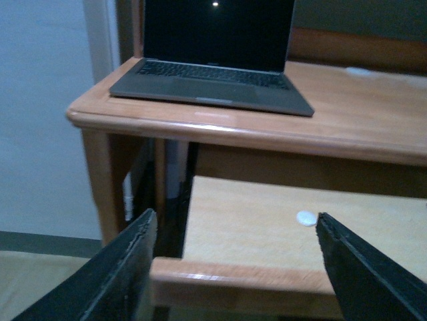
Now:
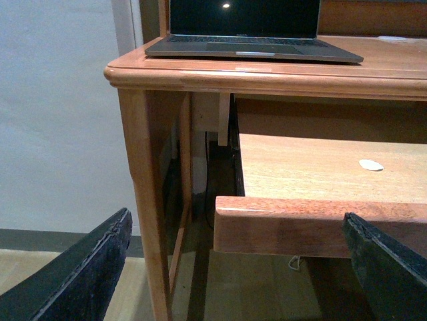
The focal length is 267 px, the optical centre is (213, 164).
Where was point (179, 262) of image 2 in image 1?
hidden
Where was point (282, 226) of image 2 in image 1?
[208, 290]
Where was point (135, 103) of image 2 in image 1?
[96, 142]
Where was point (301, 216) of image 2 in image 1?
[224, 283]
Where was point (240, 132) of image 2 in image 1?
[196, 174]
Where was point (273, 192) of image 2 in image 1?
[210, 249]
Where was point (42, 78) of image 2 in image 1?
[12, 87]
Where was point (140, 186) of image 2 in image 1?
[102, 212]
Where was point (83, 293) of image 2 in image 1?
on the gripper
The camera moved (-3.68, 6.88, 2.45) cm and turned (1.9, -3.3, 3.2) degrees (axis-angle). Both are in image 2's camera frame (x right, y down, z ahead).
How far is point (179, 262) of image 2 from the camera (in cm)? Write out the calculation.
Same point in image 1: hidden, so can't triangulate
Depth ≈ 95.4 cm
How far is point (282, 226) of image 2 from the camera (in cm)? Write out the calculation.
Same point in image 1: (208, 290)
Lens distortion: small
Corrected for the turn = (208, 290) rotated by (-1.9, 3.3, -3.2) degrees = (231, 301)
Parallax in y = 301 - 226 = 75 px
Pixels from centre = 301 - 164 = 137 px
Depth = (focal length · move down - pixels from centre · move ahead) / parallax = (267 · 6.88 - 137 · 2.45) / 75 = (1836.96 - 335.65) / 75 = 1501.31 / 75 = 20.0 cm
